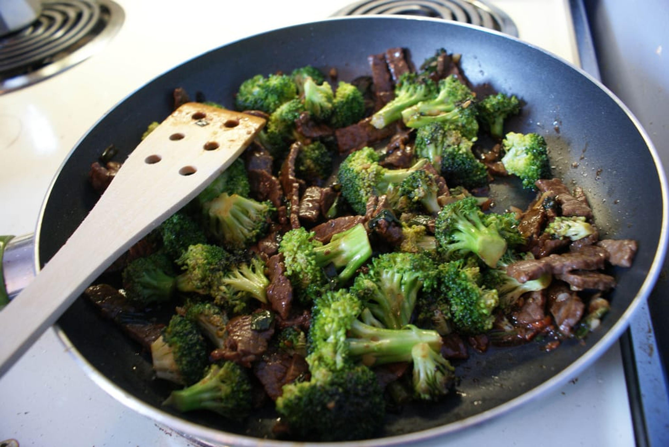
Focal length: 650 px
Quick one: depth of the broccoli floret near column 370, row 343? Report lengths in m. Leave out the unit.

0.272

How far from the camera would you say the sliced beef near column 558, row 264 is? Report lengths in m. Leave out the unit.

0.287

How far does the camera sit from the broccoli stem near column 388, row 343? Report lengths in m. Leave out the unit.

0.273

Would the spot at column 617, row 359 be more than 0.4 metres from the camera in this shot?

no

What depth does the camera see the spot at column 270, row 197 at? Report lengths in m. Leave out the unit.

0.362

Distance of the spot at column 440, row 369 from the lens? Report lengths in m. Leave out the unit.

0.265

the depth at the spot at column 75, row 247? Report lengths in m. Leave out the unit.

0.280

